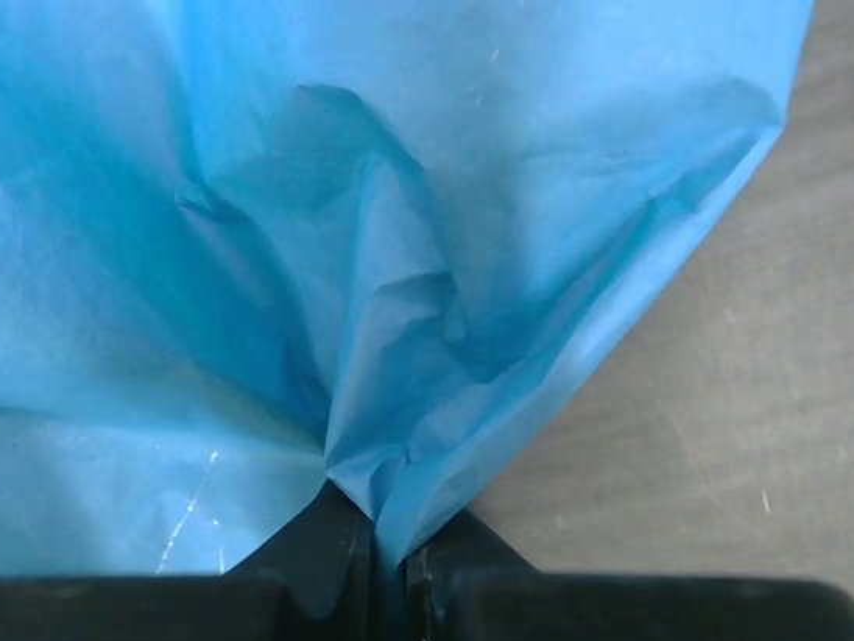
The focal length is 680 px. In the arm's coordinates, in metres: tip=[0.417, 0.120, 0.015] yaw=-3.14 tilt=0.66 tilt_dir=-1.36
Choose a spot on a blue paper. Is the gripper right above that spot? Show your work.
Blue paper: pixel (203, 253)
Spot straight below the gripper: (389, 464)
Error right in the image ≈ -0.036 m
Error up in the image ≈ 0.046 m
Image right, in the arm's axes = (cos(yaw), sin(yaw)) = (cos(-3.14), sin(-3.14)) = (-1.000, -0.002)
Image up, in the arm's axes = (-sin(yaw), cos(yaw)) = (0.002, -1.000)
Move = error right · image right + error up · image up = -0.036 · (-1.000, -0.002) + 0.046 · (0.002, -1.000) = (0.036, -0.046) m
Target = tip + move = (0.417, 0.120) + (0.036, -0.046) = (0.453, 0.074) m
Distance to move = √(0.036² + (-0.046)²) = 0.058 m
Lined up (within 0.02 m)? 0.058 ≥ 0.02, so no
